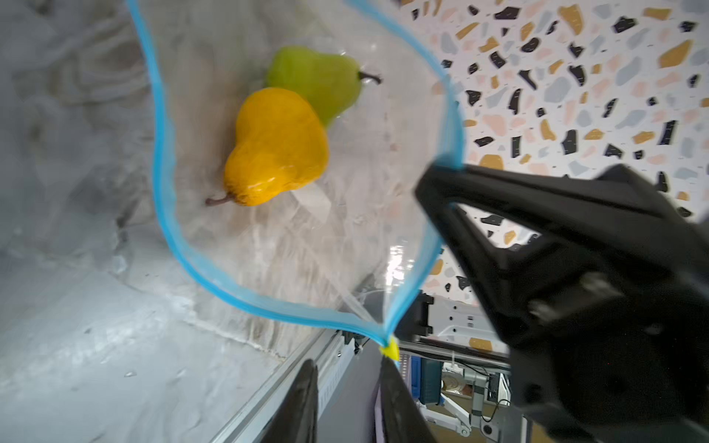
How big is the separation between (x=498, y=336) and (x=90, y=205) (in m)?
0.192

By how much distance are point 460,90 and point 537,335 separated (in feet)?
2.485

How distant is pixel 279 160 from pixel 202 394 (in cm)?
16.1

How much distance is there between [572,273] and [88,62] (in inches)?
8.48

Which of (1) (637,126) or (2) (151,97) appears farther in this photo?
(1) (637,126)

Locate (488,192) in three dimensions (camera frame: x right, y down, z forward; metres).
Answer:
(0.051, -0.013, 0.092)

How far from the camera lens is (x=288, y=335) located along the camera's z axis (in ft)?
0.909

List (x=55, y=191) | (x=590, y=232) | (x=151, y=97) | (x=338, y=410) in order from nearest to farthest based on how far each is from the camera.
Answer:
(x=590, y=232) → (x=55, y=191) → (x=151, y=97) → (x=338, y=410)

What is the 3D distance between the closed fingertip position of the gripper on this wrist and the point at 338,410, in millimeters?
423

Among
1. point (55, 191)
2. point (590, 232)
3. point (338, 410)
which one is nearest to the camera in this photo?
point (590, 232)

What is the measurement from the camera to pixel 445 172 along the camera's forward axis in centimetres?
9.8

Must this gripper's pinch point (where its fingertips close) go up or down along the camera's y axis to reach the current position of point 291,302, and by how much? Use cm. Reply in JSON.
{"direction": "down", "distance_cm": 2.5}

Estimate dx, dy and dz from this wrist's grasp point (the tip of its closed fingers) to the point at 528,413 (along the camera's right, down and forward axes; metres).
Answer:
(0.069, 0.016, 0.001)

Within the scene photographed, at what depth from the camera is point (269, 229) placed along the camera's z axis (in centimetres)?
23.6

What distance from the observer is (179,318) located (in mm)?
156

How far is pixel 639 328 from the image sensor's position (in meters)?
0.082

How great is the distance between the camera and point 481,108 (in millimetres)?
688

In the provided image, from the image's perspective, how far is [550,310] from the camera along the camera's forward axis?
0.097 meters

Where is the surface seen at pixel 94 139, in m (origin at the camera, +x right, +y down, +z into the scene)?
(-0.116, -0.039, 0.113)

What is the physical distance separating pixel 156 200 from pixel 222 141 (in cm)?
6.3

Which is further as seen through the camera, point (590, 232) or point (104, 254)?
point (104, 254)

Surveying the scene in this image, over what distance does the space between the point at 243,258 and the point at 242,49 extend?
0.155m

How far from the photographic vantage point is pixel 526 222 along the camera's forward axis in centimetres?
9.0

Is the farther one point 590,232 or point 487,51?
point 487,51

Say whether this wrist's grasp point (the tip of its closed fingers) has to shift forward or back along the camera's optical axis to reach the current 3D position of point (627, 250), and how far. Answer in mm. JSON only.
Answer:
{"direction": "back", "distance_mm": 19}

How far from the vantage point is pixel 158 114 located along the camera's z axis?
139 millimetres

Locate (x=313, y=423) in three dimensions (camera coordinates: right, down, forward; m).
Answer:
(-0.012, 0.060, 0.082)
